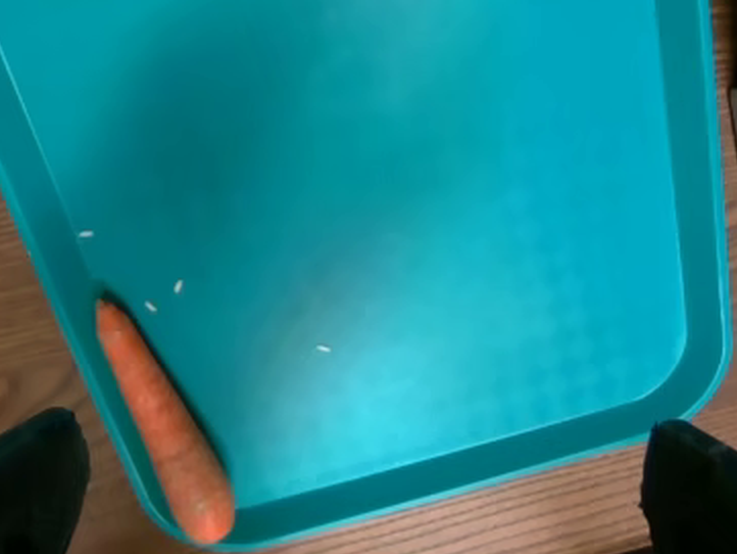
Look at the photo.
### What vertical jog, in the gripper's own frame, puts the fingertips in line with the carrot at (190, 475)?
down: 17.3 cm

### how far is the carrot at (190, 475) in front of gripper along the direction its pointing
~15.0 cm

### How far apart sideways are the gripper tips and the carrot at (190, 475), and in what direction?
left: 8.2 cm

